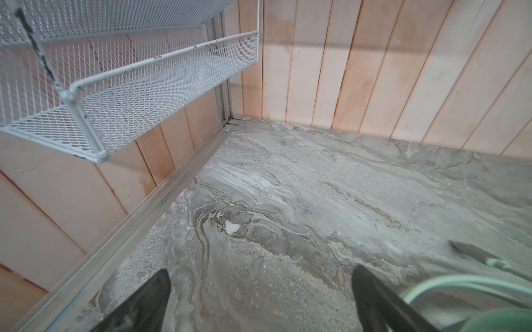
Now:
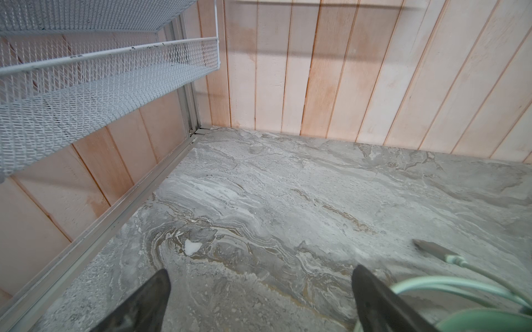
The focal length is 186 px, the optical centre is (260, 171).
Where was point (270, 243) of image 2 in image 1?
[302, 230]
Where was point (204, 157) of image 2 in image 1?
[238, 146]
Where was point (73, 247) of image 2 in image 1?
[129, 219]
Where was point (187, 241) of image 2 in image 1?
[227, 221]
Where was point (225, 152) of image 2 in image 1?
[257, 143]
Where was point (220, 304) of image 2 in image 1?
[259, 279]
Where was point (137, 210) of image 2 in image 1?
[183, 191]
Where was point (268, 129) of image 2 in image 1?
[298, 122]
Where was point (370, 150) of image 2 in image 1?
[406, 147]
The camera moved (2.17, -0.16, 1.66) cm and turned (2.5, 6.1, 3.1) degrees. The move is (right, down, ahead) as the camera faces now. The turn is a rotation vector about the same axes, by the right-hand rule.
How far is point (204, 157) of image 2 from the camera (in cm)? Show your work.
Match in image 1: (238, 146)
Lens distortion: small
Without the rotation = (238, 146) rotated by (-2.5, -6.1, -3.1) degrees = (217, 156)
Shift in x = 217 − 204 = 13 px
Pixels from centre = 217 − 260 = -43 px
Depth = (focal length × move right − pixels from centre × move ahead) / shift = (186 × 2.17 − (-43) × 1.66) / 13 = (403.62 − (-71.38)) / 13 = 475 / 13 = 36.5 cm
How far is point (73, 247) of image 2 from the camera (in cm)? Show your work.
Match in image 1: (129, 219)
Lens distortion: small
Without the rotation = (129, 219) rotated by (-2.5, -6.1, -3.1) degrees = (98, 241)
Shift in x = 98 − 73 = 25 px
Pixels from centre = 98 − 260 = -162 px
Depth = (focal length × move right − pixels from centre × move ahead) / shift = (186 × 2.17 − (-162) × 1.66) / 25 = (403.62 − (-268.92)) / 25 = 672.54 / 25 = 26.9 cm
